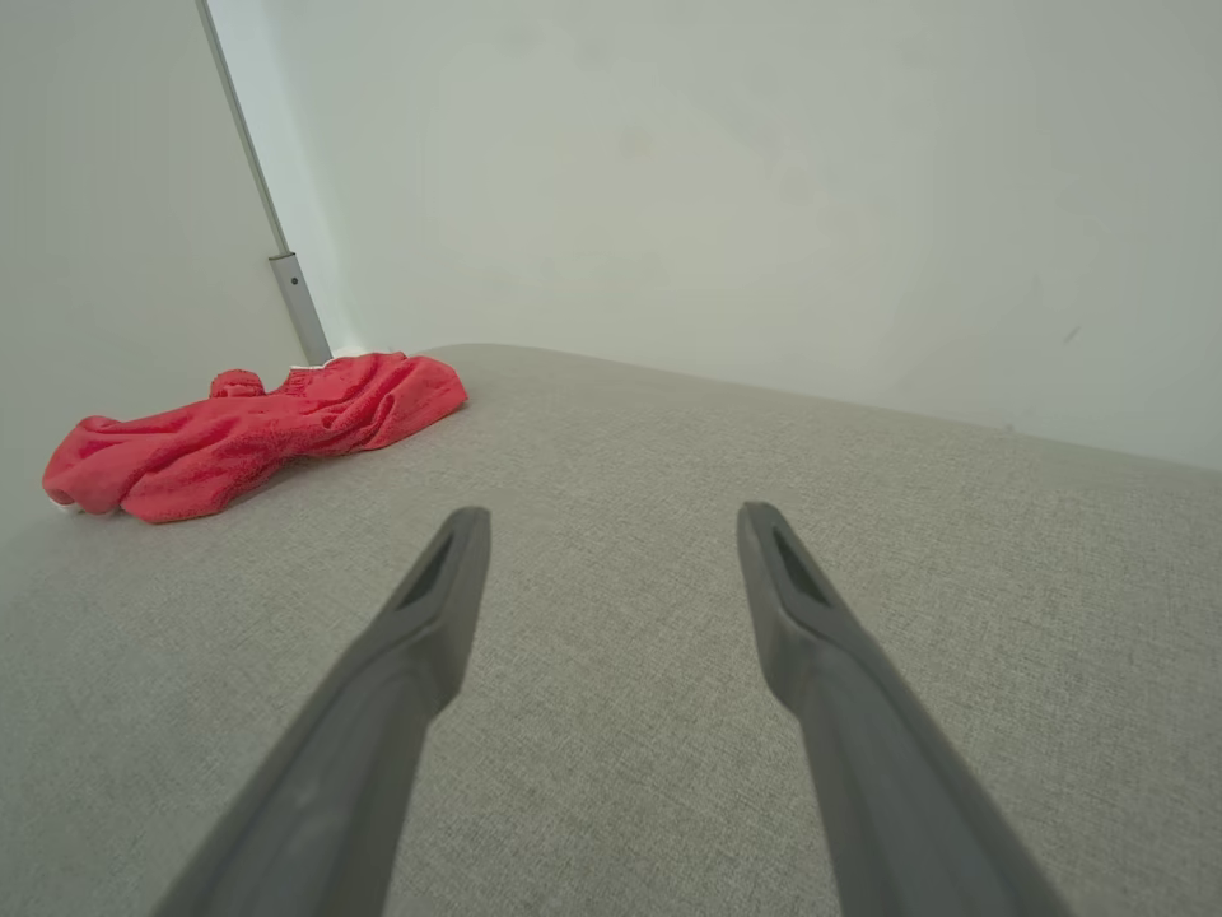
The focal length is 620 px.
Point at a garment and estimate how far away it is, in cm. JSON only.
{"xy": [239, 433], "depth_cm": 33.7}
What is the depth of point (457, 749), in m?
0.194
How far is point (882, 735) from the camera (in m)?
0.066
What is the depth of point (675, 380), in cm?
43.3
